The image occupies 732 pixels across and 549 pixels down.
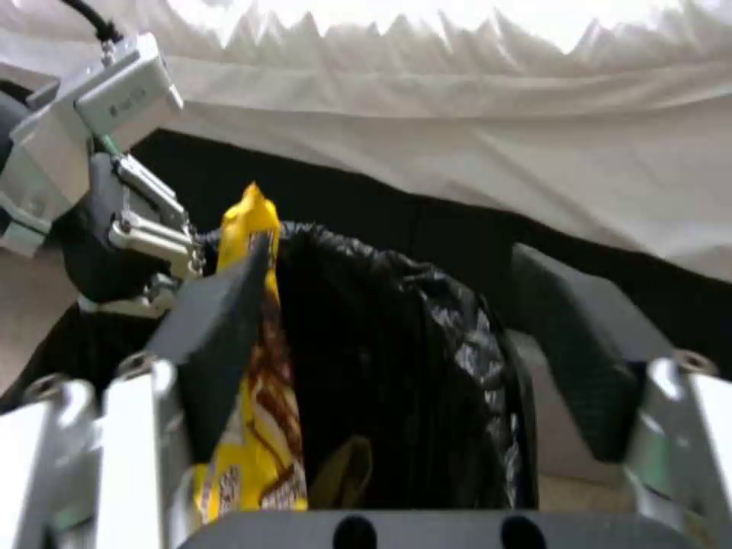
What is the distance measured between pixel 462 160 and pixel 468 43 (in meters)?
0.099

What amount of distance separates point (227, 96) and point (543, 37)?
356mm

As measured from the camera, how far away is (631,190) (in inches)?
16.76

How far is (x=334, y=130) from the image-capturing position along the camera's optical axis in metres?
0.450

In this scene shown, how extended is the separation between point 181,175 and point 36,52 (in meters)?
0.185

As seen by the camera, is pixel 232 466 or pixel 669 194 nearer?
pixel 232 466

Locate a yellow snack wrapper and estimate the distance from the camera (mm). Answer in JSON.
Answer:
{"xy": [256, 428], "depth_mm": 237}

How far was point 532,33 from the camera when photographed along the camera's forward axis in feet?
1.254

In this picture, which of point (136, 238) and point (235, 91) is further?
point (235, 91)

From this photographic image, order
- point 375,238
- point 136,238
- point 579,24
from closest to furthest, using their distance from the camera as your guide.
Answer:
point 136,238, point 579,24, point 375,238

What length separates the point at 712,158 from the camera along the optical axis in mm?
407

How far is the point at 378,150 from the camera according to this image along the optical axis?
0.458 m

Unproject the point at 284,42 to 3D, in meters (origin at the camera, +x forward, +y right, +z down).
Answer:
(0.408, -0.090, -0.192)

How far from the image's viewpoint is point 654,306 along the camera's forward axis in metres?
0.472

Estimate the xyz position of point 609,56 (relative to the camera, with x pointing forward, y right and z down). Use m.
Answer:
(0.371, 0.247, -0.165)

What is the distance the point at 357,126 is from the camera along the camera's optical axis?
443 mm

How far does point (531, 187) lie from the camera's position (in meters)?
0.444

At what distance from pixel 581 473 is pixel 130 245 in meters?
0.640
